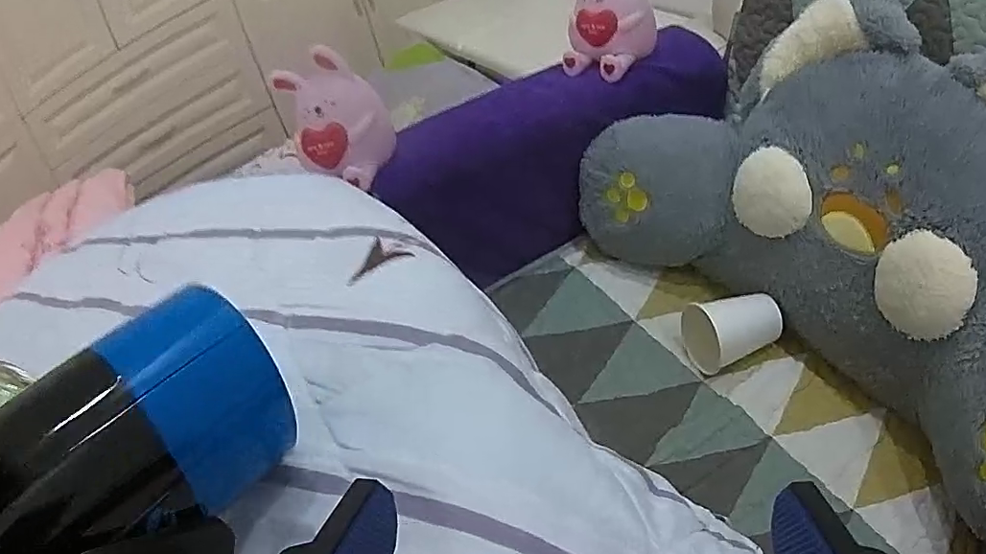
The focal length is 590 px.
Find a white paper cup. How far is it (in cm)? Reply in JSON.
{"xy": [732, 328], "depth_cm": 55.7}
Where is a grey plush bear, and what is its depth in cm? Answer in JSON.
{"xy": [880, 256], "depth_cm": 46.1}
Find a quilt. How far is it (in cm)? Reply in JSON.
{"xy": [516, 543], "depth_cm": 16.0}
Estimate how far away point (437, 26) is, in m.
1.307
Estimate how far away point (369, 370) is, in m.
0.205
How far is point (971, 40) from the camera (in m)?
0.442
